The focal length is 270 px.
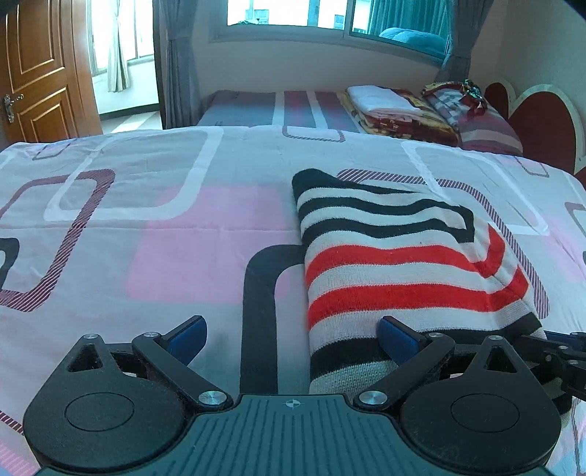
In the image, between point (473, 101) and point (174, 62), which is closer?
point (473, 101)

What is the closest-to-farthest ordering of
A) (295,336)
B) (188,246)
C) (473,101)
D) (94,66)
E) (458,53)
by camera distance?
(295,336) < (188,246) < (473,101) < (458,53) < (94,66)

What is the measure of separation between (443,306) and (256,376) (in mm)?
139

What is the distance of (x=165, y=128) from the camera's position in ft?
5.280

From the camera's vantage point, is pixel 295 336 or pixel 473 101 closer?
pixel 295 336

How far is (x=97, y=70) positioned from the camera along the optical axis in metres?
2.169

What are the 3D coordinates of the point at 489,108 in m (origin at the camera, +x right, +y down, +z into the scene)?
(1.107, -0.815, 1.088)

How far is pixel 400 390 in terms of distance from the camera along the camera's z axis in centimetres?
6.4

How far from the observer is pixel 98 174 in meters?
0.330

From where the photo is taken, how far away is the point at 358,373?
134 mm

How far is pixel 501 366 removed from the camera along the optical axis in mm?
71

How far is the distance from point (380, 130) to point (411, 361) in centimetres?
125.7

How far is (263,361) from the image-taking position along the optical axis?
0.186 meters

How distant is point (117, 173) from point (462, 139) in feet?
4.802

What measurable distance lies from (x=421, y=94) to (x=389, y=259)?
1.810 m

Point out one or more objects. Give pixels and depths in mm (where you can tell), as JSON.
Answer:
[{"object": "wooden door", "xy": [40, 70]}, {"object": "pink-and-grey patterned bedsheet", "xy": [154, 234], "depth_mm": 260}]

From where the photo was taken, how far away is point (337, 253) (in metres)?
0.190

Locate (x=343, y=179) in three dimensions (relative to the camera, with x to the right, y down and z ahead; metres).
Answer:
(0.065, -0.096, 0.347)
